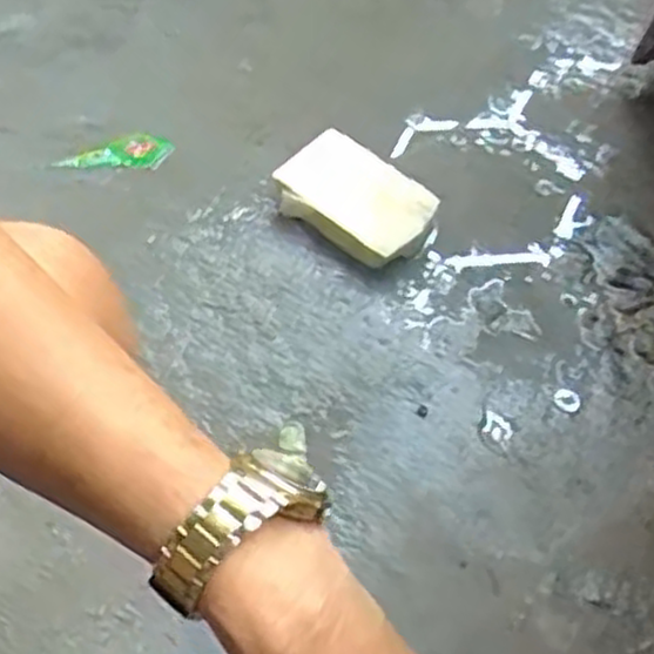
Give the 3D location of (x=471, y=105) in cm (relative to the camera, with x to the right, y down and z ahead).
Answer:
(15.7, -24.2, 95.6)

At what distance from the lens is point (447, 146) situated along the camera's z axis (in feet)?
3.037

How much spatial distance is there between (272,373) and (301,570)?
42.7 cm

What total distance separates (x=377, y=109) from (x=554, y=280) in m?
0.363

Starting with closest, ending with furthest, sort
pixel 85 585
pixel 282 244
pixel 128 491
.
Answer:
pixel 128 491 → pixel 85 585 → pixel 282 244

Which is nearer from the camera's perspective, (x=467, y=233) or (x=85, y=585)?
(x=85, y=585)

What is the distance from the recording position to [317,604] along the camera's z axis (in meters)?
0.289

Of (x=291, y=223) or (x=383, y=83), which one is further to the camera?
(x=383, y=83)

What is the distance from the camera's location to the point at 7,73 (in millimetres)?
981

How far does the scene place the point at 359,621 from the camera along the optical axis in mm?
302

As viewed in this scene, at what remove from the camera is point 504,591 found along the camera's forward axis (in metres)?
0.617

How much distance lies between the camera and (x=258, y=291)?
2.489 feet

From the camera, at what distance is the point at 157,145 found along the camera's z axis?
2.777 ft

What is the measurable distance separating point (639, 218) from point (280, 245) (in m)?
0.326

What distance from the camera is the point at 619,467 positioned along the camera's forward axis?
673mm

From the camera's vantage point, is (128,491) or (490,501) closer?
(128,491)

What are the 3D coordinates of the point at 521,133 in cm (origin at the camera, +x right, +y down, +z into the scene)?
(19.6, -19.6, 89.0)

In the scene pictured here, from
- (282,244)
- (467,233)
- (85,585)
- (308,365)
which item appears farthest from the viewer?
(467,233)

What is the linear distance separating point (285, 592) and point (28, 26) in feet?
2.981

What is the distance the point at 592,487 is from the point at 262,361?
0.885 ft

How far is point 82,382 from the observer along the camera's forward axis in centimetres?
30.5

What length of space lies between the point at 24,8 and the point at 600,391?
792 millimetres

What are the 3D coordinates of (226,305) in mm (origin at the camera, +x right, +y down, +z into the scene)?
(-87, -18, 753)
